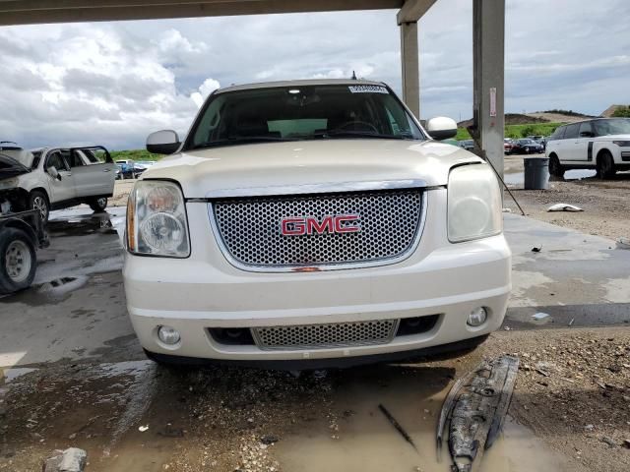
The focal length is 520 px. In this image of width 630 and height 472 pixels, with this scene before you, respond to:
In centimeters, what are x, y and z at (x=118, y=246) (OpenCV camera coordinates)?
(-295, 16, 775)

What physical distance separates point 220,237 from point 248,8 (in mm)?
11670

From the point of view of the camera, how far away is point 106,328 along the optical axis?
3945 millimetres

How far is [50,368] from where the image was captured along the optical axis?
3279mm

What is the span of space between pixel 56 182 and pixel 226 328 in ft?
34.3

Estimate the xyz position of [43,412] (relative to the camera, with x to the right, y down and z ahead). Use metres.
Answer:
(-1.42, 0.92, 2.70)

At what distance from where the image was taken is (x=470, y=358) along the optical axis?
10.1 feet

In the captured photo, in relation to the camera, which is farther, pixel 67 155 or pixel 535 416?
pixel 67 155

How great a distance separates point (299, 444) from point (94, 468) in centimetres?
87

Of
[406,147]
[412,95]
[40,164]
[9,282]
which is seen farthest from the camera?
[412,95]

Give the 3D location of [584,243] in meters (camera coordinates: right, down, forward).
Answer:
(3.03, 0.08, 5.82)

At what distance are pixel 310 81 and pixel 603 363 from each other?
2824 millimetres

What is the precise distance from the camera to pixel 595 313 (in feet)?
12.0

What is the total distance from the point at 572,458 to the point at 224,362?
4.99 ft

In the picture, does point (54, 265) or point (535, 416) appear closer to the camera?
point (535, 416)

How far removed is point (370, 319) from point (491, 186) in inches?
35.3

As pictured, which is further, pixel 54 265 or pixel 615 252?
pixel 54 265

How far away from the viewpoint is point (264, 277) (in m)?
2.19

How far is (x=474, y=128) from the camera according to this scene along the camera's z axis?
358 inches

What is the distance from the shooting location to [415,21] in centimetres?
1336

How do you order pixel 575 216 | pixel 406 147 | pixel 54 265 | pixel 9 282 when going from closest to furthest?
1. pixel 406 147
2. pixel 9 282
3. pixel 54 265
4. pixel 575 216

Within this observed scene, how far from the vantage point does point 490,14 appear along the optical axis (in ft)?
27.8

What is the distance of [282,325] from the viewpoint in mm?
2193
